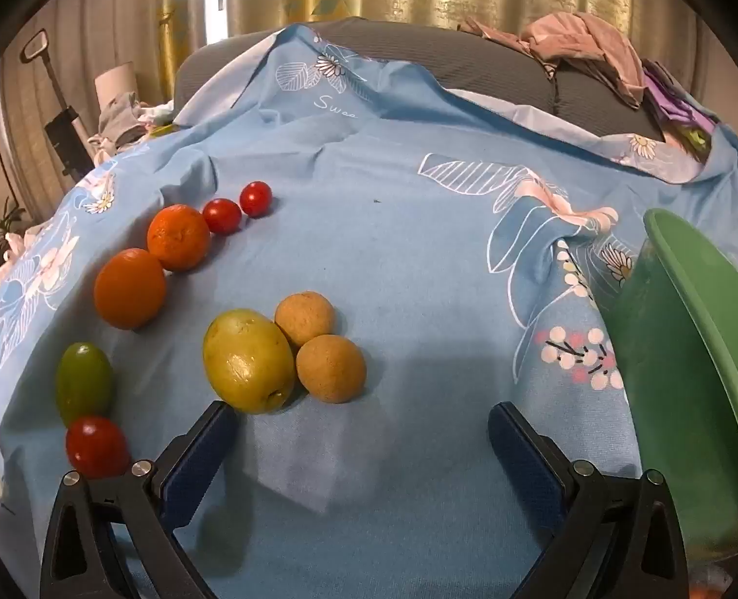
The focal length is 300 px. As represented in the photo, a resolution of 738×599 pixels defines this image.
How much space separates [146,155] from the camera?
11.87 inches

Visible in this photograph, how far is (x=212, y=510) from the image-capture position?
0.078 m

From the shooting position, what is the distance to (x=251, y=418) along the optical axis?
0.350ft

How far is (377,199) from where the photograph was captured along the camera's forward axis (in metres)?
0.222

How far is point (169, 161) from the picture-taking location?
28.8 centimetres

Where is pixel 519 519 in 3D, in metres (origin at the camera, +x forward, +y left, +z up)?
(0.075, -0.054, -0.077)

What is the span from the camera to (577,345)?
0.101 m

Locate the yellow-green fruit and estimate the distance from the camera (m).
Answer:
(248, 361), 0.094 m

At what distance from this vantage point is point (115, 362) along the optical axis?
0.382 feet

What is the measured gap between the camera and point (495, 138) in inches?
14.88

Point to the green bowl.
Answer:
(682, 373)

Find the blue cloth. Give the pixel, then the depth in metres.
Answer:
(415,238), 0.190 metres

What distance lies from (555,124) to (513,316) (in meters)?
0.437

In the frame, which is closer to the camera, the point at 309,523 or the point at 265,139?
the point at 309,523

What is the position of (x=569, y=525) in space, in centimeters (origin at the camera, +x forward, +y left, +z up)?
(4.0, -4.5, -4.9)

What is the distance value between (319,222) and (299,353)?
0.390ft

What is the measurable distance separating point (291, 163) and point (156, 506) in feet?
0.789

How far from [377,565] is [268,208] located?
22.2 cm

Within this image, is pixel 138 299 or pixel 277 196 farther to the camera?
pixel 277 196

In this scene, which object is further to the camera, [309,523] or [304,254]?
[304,254]
